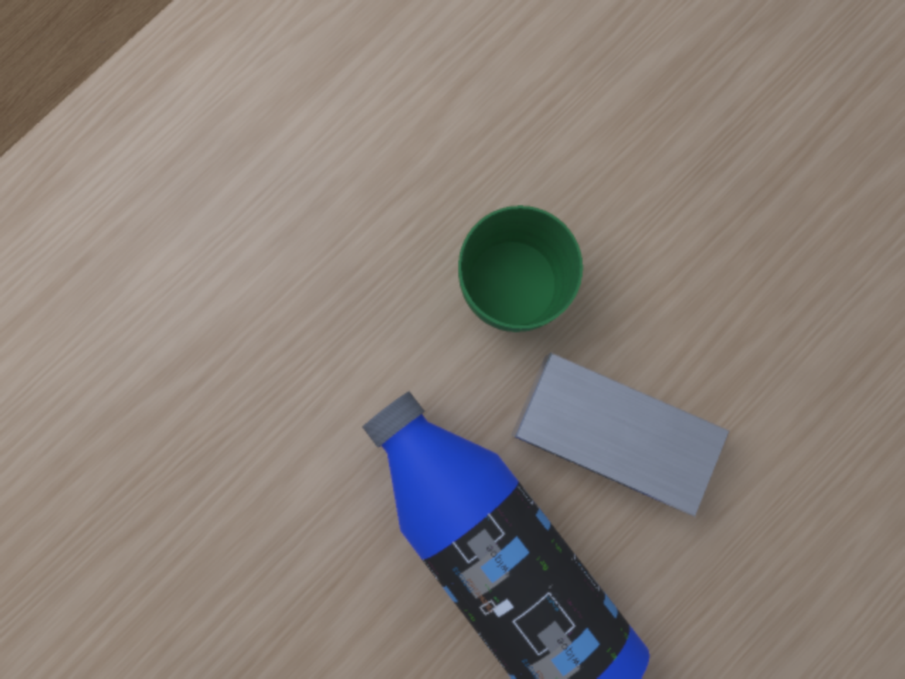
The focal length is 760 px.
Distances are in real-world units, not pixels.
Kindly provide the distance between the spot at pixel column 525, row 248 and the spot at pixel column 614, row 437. 11 cm
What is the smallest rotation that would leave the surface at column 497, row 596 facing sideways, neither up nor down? 71°
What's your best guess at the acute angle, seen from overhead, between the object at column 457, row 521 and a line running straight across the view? 52°
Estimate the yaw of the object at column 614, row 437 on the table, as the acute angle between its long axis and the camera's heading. 70°
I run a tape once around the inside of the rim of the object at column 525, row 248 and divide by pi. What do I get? 6 cm
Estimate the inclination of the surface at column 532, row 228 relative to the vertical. 7°
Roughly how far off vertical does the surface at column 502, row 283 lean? 90°
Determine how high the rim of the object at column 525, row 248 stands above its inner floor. 5 cm
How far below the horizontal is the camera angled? 84°
